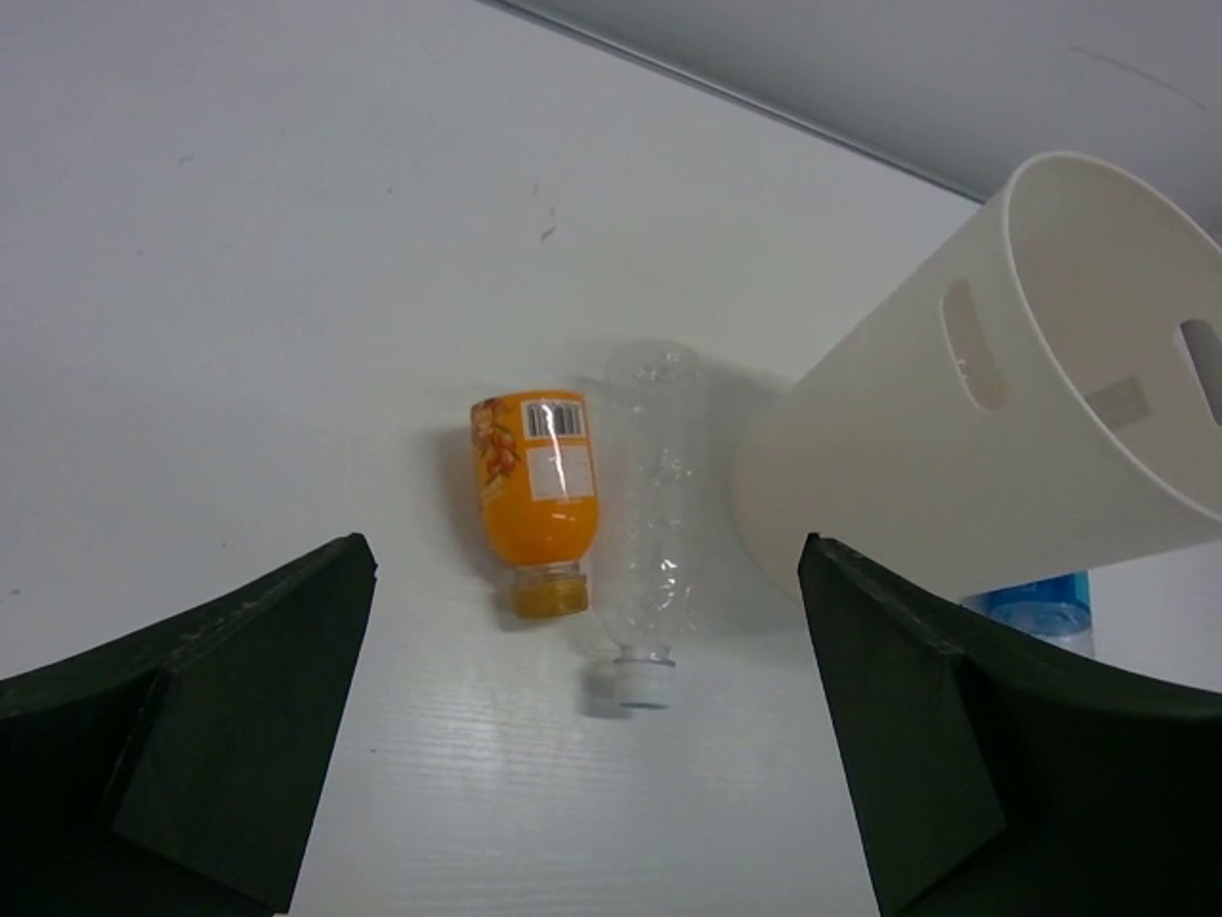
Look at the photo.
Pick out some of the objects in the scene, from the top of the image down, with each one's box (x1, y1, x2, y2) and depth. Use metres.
1. white plastic bin: [733, 153, 1222, 600]; 0.281 m
2. clear plastic bottle: [594, 340, 705, 709]; 0.448 m
3. orange bottle: [470, 390, 598, 619]; 0.374 m
4. blue plastic bottle: [972, 573, 1094, 657]; 0.503 m

